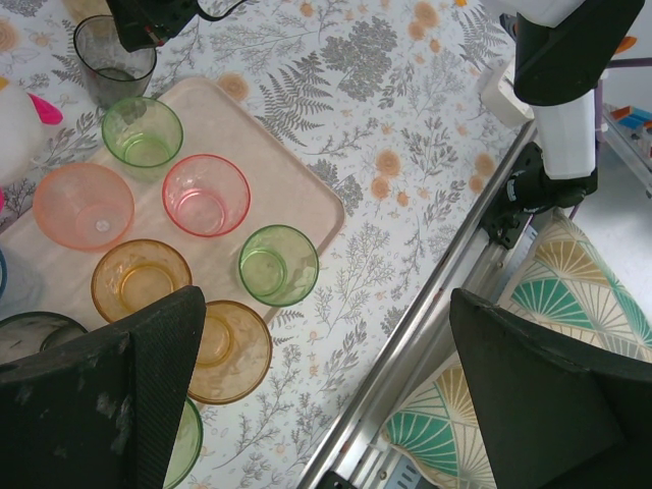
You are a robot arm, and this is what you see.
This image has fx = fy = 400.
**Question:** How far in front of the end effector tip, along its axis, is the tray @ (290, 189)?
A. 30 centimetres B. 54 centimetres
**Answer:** A.

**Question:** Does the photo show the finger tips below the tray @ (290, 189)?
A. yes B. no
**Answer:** A.

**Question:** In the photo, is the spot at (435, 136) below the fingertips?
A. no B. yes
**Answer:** A.

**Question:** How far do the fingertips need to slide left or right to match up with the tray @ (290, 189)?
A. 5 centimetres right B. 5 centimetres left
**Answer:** B.

